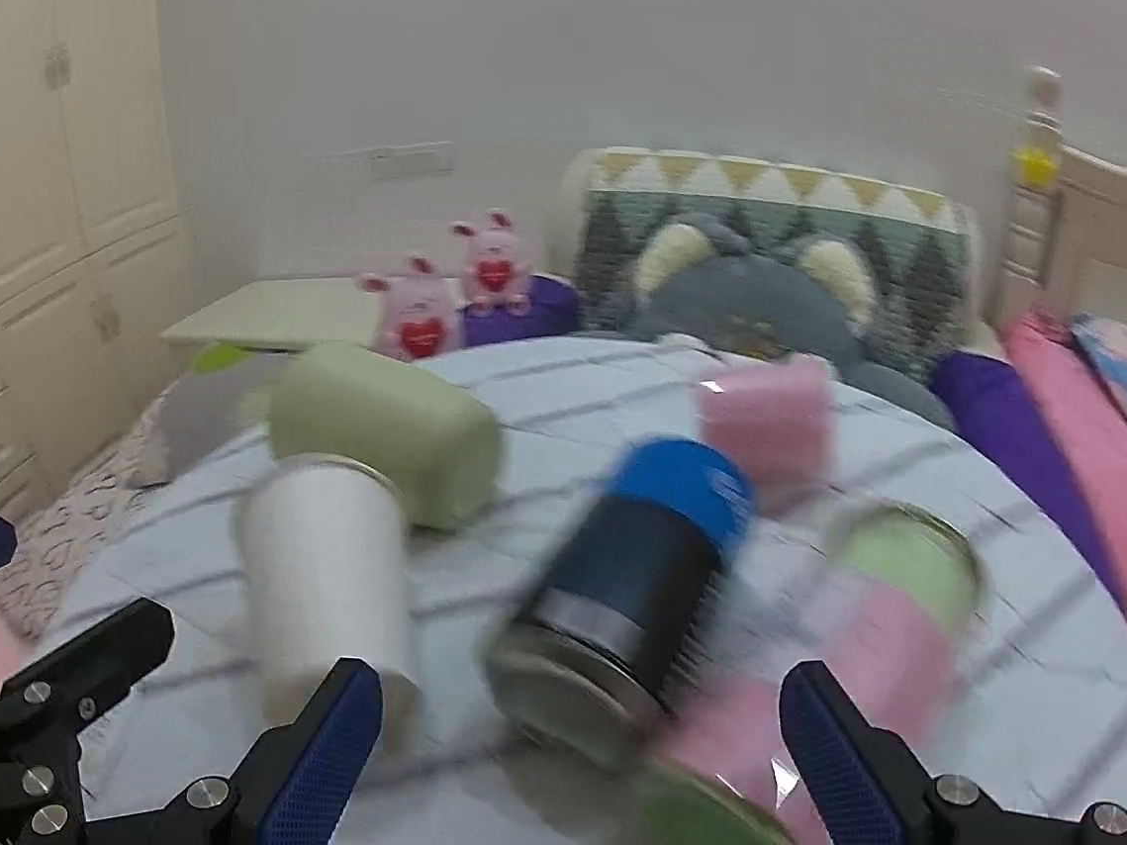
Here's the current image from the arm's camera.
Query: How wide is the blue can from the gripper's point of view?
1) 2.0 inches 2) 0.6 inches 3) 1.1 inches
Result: 1)
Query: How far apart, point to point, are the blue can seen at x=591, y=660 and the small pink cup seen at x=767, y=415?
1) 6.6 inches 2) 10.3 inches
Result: 1)
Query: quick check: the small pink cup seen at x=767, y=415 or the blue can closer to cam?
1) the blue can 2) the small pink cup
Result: 1)
